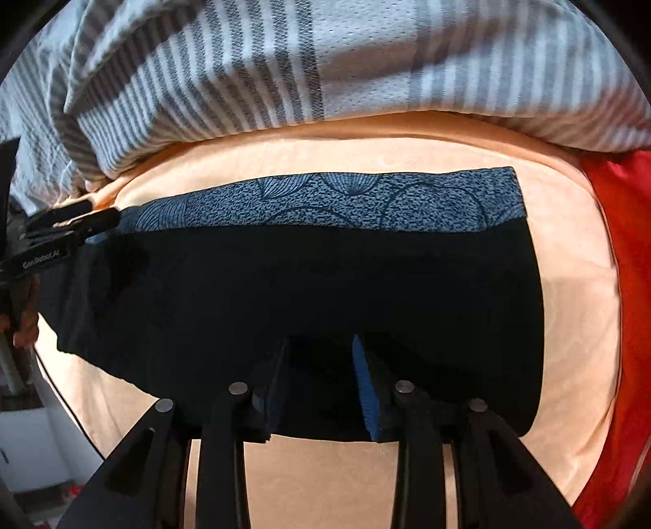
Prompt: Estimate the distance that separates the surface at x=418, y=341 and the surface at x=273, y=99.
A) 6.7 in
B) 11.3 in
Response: A) 6.7 in

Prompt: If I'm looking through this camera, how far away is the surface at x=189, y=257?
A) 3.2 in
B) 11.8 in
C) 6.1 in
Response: C) 6.1 in

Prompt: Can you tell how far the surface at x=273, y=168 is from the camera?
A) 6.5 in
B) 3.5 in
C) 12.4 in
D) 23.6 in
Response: A) 6.5 in

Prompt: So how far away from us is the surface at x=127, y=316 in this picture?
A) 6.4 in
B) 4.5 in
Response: A) 6.4 in

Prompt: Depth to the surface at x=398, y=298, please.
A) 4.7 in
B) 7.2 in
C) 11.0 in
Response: A) 4.7 in

